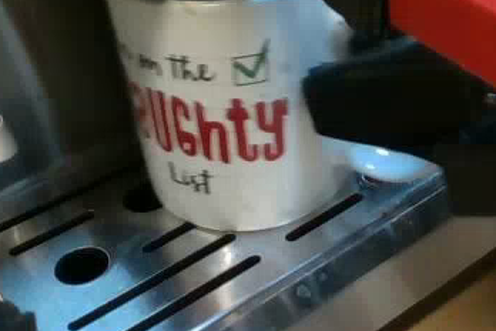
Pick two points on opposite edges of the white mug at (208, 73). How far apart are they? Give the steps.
Actual size ~ 7.3 cm
Endpoints: (128, 92), (343, 42)
Size in the image = sqrt((343 - 128)**2 + (92 - 42)**2) = 221 px
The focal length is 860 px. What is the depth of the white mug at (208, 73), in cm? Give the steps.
Distance from the camera = focal length * actual size / size in the image = 860 * 7.3 / 221 = 28.4 cm
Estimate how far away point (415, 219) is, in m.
0.316
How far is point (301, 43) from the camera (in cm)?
27.7
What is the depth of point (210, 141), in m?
0.287
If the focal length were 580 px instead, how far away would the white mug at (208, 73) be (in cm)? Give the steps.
Distance from the camera = focal length * actual size / size in the image = 580 * 7.3 / 221 = 19.2 cm
